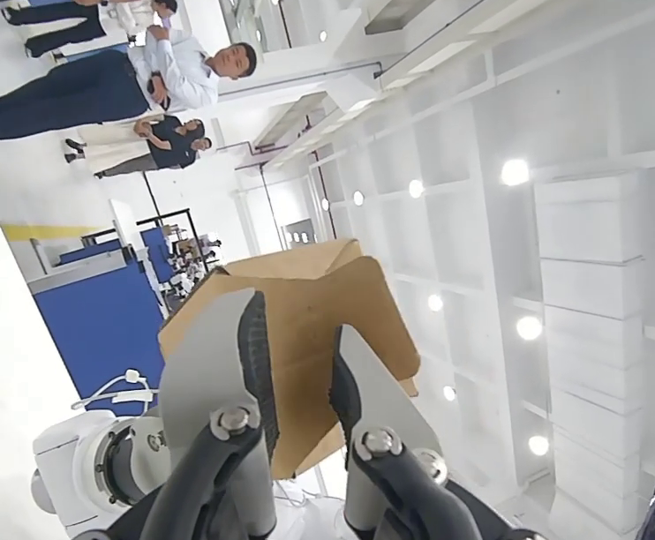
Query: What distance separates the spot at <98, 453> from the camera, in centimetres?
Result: It's 28.8 centimetres away.
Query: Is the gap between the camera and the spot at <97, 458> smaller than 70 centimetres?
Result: yes
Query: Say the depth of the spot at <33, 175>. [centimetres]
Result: Maybe 307.5 centimetres.
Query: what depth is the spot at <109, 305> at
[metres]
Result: 1.125 metres from the camera.
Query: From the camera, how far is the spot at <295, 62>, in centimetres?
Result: It's about 464.1 centimetres away.
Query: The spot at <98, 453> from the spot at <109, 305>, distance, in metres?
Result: Just about 0.940 metres.
